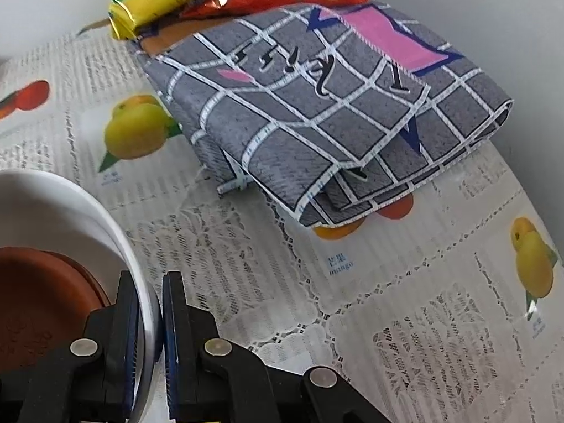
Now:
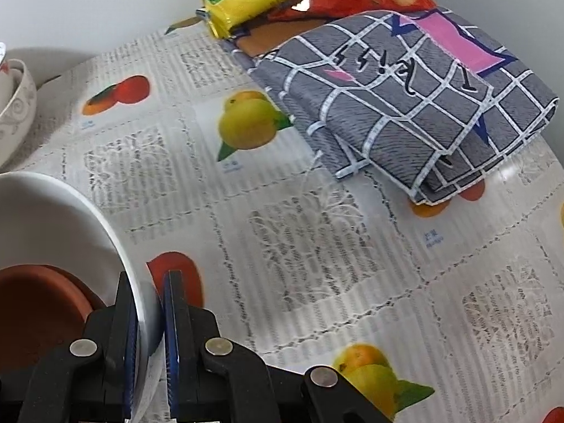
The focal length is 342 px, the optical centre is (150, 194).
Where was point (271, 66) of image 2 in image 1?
[159, 67]
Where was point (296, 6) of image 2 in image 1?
[210, 3]
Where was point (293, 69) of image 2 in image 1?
[179, 70]
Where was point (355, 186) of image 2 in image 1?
[245, 203]
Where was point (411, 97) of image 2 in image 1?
[323, 99]
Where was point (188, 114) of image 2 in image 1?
[76, 121]
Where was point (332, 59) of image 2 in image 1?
[230, 58]
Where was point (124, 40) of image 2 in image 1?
[38, 42]
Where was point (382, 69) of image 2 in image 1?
[291, 68]
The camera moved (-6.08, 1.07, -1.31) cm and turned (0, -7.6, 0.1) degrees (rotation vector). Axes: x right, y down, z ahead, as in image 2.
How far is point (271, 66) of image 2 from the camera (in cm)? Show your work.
In image 1: (159, 67)
Lens distortion: too large to triangulate
Depth by eye ~ 25.5 cm
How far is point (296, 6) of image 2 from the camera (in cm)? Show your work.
In image 1: (210, 3)
Lens distortion: too large to triangulate
Depth by eye ~ 31.4 cm
